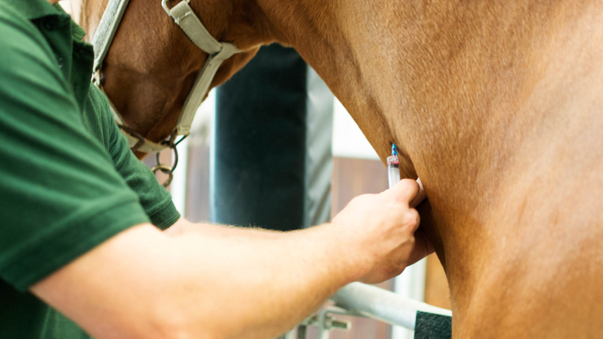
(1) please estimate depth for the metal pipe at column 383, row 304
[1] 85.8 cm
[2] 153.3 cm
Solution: 1
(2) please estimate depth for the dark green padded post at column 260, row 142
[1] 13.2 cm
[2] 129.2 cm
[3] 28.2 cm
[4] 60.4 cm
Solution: 2
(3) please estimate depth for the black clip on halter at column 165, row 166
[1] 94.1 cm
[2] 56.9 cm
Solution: 1
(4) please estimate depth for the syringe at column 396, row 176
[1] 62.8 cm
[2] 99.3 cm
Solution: 1
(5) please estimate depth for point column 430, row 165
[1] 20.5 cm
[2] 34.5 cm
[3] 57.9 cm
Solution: 3
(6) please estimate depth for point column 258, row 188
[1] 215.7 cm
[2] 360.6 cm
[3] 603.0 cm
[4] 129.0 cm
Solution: 4
